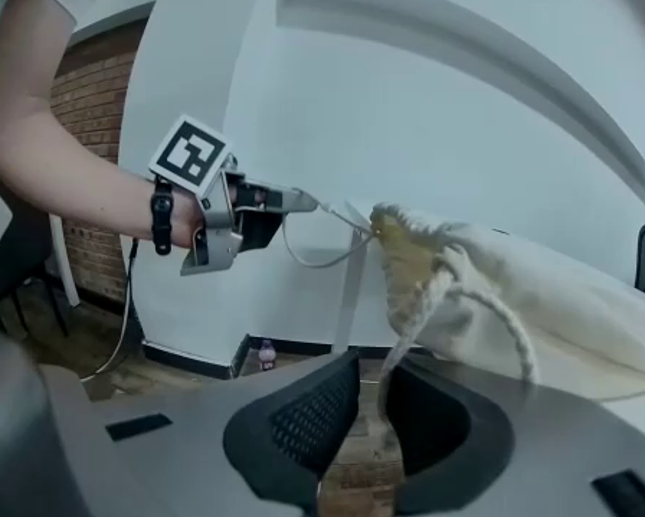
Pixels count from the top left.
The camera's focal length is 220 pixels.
depth of point (261, 95)
Reply in plain English. Answer: 0.661 m or so.
Along the viewing direction, how far away is point (380, 131)? Reply in plain English. Answer: Looks like 0.685 m.
In three-dimensional space, how far apart are point (323, 91) and point (380, 131)? Reply in plain English. Answer: About 0.252 m.
I'd like to know which is nearer the camera: point (323, 91) or point (206, 244). Reply in plain English. Answer: I'd say point (206, 244).
What is the distance between the camera and point (488, 64)? Reply in plain English. Answer: It's 0.520 m away.
